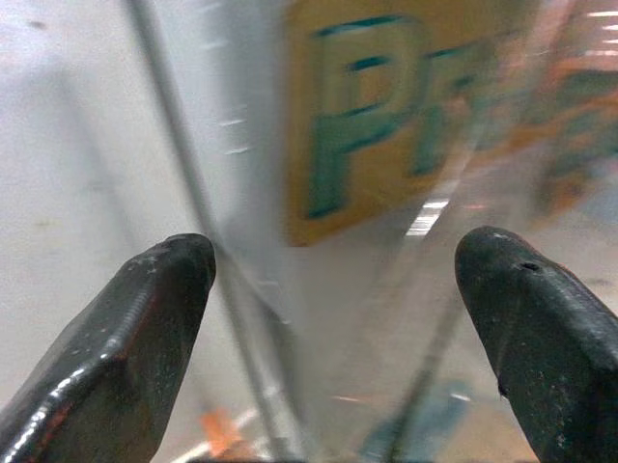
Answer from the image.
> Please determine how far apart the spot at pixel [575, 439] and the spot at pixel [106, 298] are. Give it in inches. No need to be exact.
Around 3in.
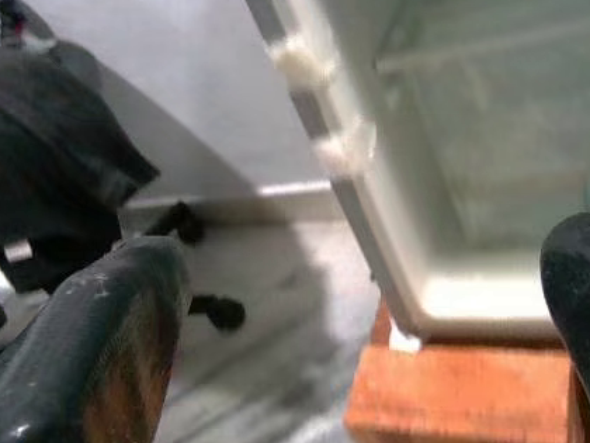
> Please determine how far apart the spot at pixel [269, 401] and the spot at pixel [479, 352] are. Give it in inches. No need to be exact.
Around 16in.
